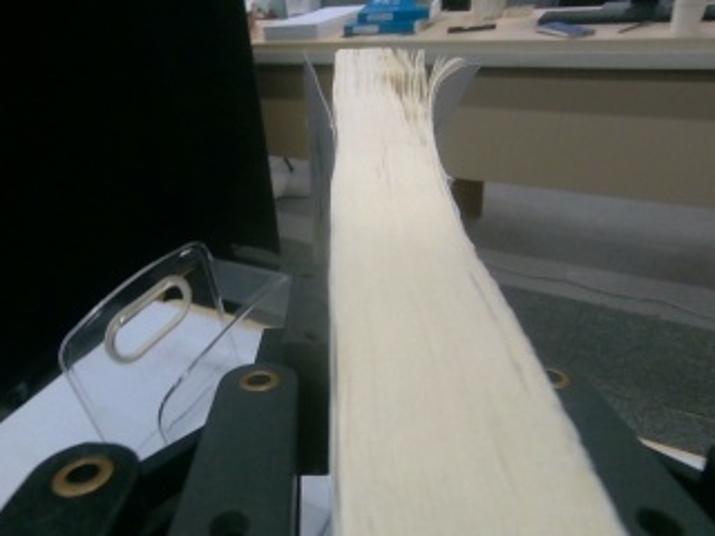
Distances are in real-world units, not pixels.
1. Next, the distance between the spot at pixel [97, 123] and the spot at pixel [119, 77].
0.14 metres.
2. Going by depth from the camera, is the spot at pixel [678, 54] the nearer one relative to the spot at pixel [271, 235]? Write 1 for yes and 0 for no.
1
3. How far into the scene is the spot at pixel [97, 123], counting from the camera?
1.27 metres.
4. Does the spot at pixel [65, 438] appear deeper in the image than the spot at pixel [208, 240]? Write 1 for yes and 0 for no.
0
5. The spot at pixel [456, 121] is it farther from camera than the spot at pixel [119, 77]? Write 1 for yes and 0 for no.
1
